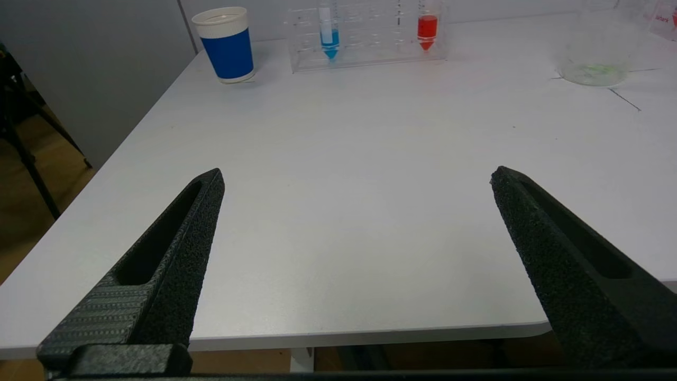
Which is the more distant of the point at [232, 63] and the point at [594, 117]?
point at [232, 63]
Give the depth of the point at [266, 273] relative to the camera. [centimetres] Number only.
25.6
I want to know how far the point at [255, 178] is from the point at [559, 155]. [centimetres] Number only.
29.2
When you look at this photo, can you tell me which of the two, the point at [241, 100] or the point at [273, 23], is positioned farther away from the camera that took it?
point at [273, 23]
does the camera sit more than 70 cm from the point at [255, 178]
no
